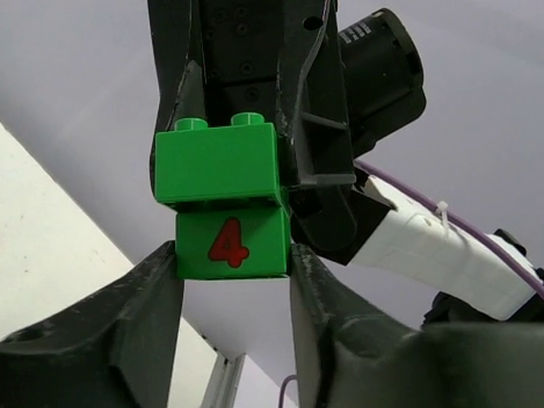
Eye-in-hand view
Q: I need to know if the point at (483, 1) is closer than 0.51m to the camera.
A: No.
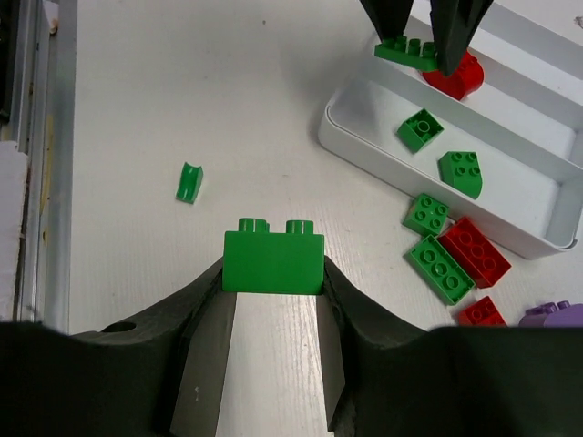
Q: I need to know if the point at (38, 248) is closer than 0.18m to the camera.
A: No.
